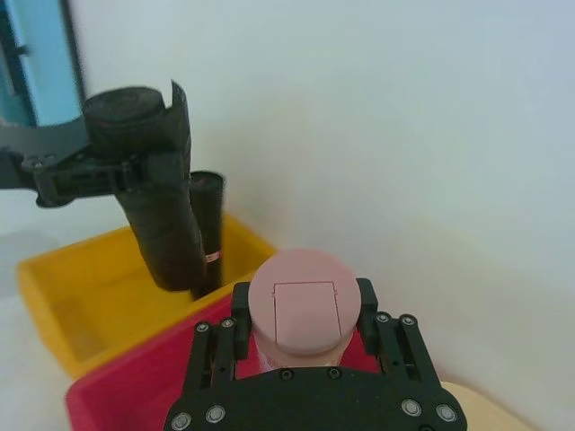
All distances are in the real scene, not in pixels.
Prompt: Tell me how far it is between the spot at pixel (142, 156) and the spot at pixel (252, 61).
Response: 9.0 inches

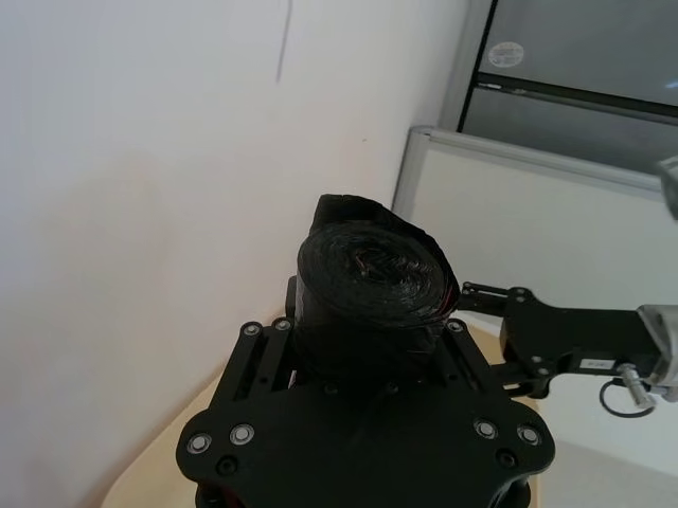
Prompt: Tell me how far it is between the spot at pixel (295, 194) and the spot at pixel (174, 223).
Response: 5.9 inches

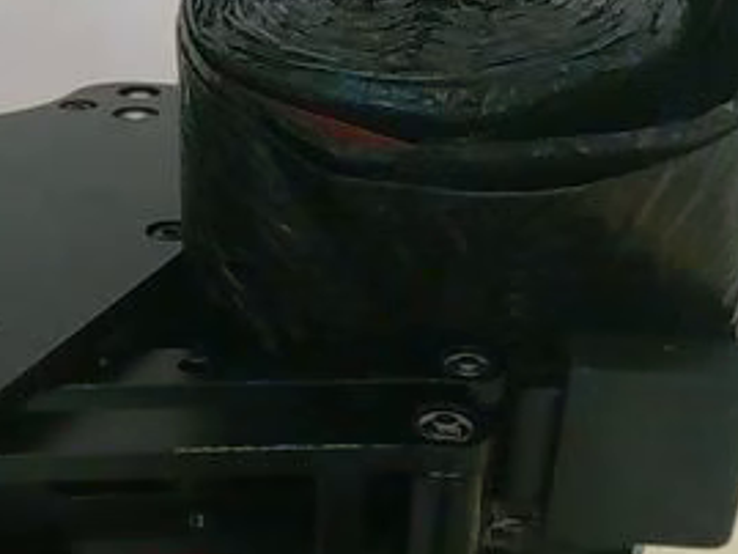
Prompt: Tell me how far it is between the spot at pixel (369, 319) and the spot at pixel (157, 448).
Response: 0.8 inches

